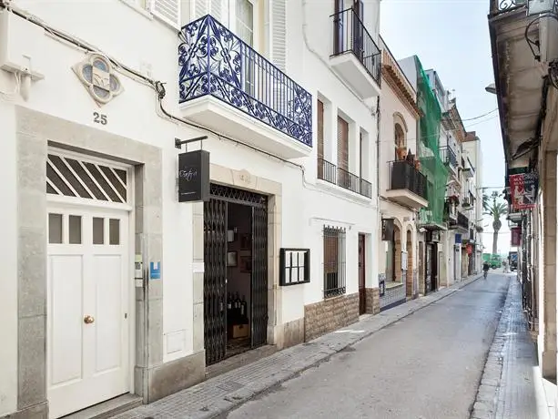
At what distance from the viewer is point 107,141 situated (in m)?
4.98

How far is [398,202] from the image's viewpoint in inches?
632

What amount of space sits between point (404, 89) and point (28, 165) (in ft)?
48.7

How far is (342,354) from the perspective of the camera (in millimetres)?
8348

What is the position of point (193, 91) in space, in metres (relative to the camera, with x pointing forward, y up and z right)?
(5.88, 1.63, -1.18)

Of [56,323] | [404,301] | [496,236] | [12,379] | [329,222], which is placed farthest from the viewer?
[496,236]

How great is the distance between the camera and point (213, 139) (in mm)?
6653

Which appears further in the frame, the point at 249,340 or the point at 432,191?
the point at 432,191

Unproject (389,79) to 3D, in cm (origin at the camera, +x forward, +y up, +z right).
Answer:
(1518, 461, 391)

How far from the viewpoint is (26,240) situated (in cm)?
410

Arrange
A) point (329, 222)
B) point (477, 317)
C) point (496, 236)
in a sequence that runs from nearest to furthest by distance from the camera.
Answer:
point (329, 222), point (477, 317), point (496, 236)

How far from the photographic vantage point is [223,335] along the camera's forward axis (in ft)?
23.1

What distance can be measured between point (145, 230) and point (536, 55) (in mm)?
4765

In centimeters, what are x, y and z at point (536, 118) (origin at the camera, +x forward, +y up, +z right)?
(658, 139, 396)

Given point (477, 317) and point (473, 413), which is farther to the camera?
point (477, 317)

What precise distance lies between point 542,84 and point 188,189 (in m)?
4.67

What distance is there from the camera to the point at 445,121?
25.7m

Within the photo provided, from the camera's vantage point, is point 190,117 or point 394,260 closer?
point 190,117

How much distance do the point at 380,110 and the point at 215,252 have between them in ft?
31.9

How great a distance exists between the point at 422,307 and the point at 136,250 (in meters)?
12.6

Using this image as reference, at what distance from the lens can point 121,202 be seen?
5.48 metres

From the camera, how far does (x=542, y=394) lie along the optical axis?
5903 mm

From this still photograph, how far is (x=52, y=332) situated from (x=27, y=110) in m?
2.32
